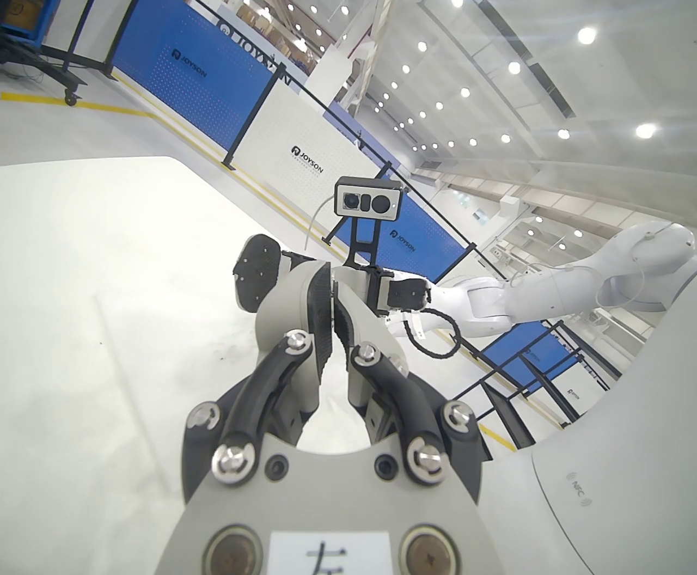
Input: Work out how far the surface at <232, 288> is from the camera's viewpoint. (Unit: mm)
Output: 398
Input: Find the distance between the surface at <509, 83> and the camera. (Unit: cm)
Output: 356.6
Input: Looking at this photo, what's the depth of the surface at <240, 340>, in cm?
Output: 33.8
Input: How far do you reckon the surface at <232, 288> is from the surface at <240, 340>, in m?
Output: 0.098
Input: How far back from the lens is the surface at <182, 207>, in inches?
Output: 18.0
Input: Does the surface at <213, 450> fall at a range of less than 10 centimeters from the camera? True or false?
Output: true
